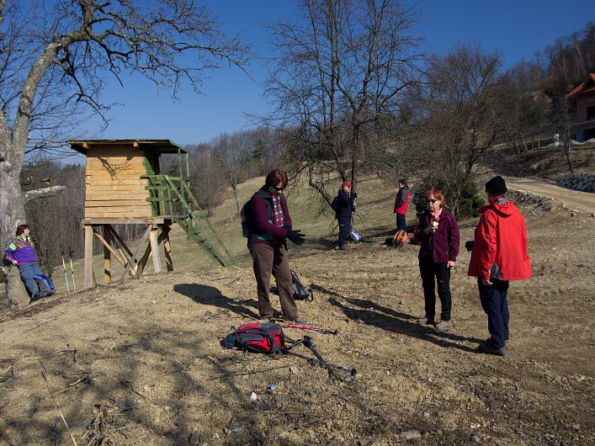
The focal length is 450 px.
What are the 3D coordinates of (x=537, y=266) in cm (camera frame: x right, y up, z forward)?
(470, -85, 884)

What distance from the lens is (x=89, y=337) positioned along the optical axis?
5.45 metres

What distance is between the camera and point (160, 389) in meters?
3.99

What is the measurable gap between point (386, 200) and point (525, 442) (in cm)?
2821

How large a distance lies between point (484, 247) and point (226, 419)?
10.6ft

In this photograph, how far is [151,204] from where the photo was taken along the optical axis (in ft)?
37.0

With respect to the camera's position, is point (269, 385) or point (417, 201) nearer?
point (269, 385)

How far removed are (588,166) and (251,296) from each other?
107ft

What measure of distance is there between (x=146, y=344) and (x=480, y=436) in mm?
3564

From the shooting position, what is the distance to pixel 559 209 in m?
14.0

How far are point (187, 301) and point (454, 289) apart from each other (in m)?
4.58

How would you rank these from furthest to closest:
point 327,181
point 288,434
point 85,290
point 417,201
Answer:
point 417,201 > point 327,181 > point 85,290 > point 288,434

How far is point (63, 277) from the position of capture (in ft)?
95.8

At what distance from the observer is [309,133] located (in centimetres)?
1359

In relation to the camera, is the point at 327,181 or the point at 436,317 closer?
the point at 436,317

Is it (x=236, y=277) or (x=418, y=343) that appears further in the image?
(x=236, y=277)

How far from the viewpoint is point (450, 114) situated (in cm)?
1519

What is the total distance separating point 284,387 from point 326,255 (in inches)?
338

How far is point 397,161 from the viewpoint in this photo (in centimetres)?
1337

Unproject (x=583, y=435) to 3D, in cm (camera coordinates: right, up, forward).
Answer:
(212, -158, 335)

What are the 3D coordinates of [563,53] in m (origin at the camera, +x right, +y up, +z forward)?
(40.91, 26.11, 69.38)

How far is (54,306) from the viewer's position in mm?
7500

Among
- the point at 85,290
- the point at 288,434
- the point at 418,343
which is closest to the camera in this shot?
the point at 288,434
